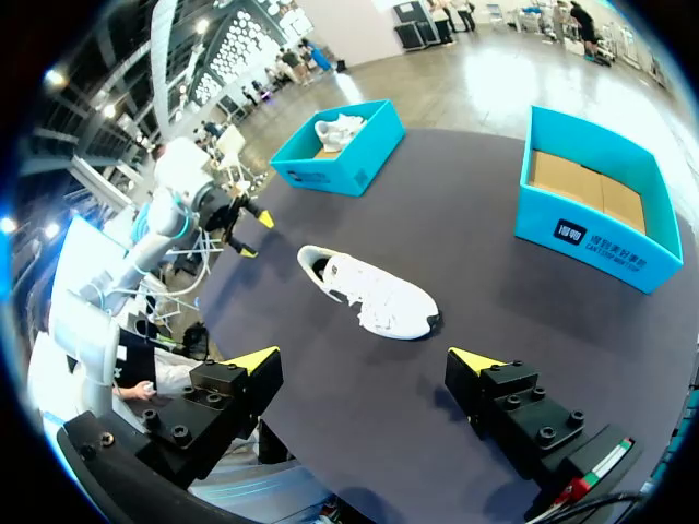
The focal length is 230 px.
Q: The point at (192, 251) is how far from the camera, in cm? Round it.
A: around 219 cm
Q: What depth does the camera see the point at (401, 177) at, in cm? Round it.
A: around 58 cm
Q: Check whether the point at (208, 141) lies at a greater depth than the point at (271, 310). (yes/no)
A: yes
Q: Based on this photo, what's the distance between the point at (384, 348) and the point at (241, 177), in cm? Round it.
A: around 242 cm
